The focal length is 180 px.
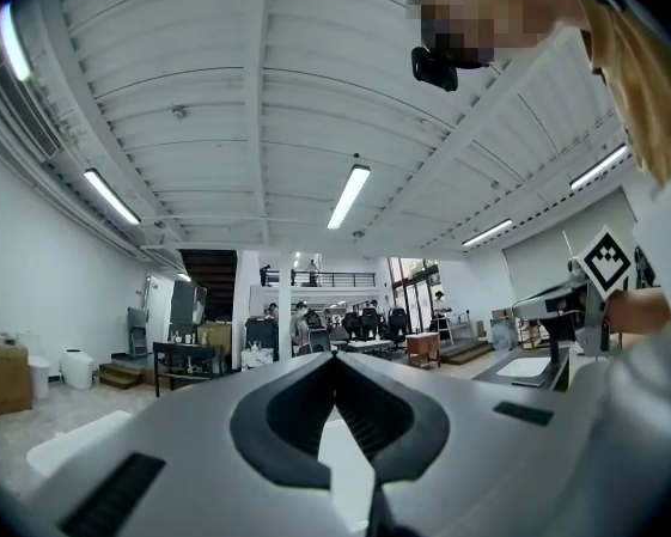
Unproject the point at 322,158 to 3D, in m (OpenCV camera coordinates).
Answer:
(-0.139, -1.198, 1.782)

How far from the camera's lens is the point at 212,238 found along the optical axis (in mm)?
3111

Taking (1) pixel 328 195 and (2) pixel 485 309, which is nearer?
(1) pixel 328 195

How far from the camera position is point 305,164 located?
1848mm

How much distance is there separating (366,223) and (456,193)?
1.563 meters

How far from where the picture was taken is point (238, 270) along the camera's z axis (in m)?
3.233

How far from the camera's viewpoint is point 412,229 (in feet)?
11.346

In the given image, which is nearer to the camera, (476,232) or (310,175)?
(310,175)

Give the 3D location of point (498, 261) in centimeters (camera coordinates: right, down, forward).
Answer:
(447.0, -17.9, 402.4)

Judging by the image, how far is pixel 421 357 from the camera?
3.469 metres

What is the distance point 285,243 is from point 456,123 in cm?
317.3

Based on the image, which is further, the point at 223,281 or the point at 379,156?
the point at 223,281

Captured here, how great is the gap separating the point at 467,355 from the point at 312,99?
5.193 metres

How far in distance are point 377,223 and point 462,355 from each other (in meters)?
3.557

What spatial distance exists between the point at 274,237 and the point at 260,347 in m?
2.004

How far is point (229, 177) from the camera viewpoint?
6.085 ft

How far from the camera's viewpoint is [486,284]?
4.363 m

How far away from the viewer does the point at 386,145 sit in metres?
1.645

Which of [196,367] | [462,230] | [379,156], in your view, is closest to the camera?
[379,156]

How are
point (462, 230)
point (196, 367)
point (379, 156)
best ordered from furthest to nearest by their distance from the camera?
point (462, 230)
point (196, 367)
point (379, 156)

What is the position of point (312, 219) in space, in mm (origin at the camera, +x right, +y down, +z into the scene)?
(-377, -820, 2941)

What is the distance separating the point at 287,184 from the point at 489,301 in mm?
5793

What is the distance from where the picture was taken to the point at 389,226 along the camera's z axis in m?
3.335
